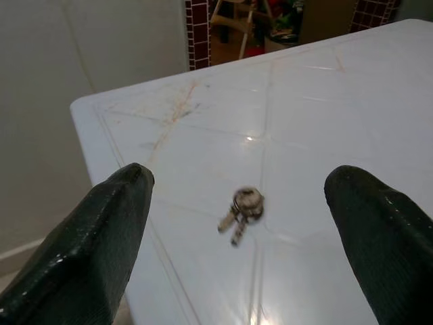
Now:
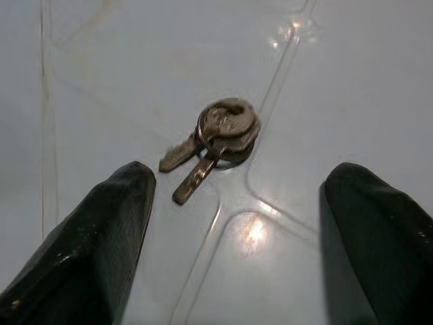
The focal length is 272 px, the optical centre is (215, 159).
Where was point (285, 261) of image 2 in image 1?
[299, 259]
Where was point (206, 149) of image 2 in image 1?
[240, 215]
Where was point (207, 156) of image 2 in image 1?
[242, 219]
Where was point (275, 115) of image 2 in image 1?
[269, 191]
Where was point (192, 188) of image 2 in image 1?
[239, 236]
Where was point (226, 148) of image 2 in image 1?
[250, 213]
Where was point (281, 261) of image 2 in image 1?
[297, 260]
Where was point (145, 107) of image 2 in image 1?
[198, 201]
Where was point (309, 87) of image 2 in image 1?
[282, 173]
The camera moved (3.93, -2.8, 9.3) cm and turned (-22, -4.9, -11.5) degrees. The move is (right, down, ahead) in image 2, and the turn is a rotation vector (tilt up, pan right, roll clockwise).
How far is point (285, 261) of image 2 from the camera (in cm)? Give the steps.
Match in image 1: (299, 259)
Lens distortion: small
With the camera's turn undone = (299, 259) rotated by (22, 4.9, 11.5) degrees = (307, 168)
Parallax in y = 168 - 261 = -93 px
Pixels from centre = 168 - 159 = 9 px
Depth = (focal length · move down - pixels from centre · move ahead) / parallax = (272 · (-2.8) - 9 · 9.3) / (-93) = (-761.6 - 83.7) / (-93) = -845.3 / (-93) = 9.1 cm
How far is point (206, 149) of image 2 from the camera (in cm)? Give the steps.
Match in image 1: (240, 215)
Lens distortion: small
With the camera's turn undone = (240, 215) rotated by (22, 4.9, 11.5) degrees = (262, 116)
Parallax in x = 262 - 206 = 56 px
Pixels from centre = 262 - 215 = 47 px
Depth = (focal length · move right - pixels from centre · move ahead) / parallax = (272 · 3.93 - 47 · 9.3) / 56 = (1068.96 - 437.1) / 56 = 631.86 / 56 = 11.3 cm
